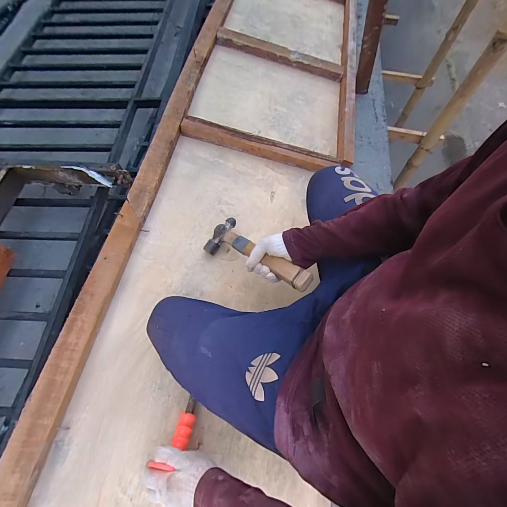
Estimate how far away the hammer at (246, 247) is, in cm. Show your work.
Edge pixels: (213, 231), (309, 287)
Actual span parallel to the image plane ≈ 24.5 cm
Apparent span = √((309 - 213)² + (287 - 231)²) = 111 px
Focal length ≈ 270 px
Distance from the camera = focal length × actual span / apparent span = 270 × 24.5 / 111 = 59.6 cm
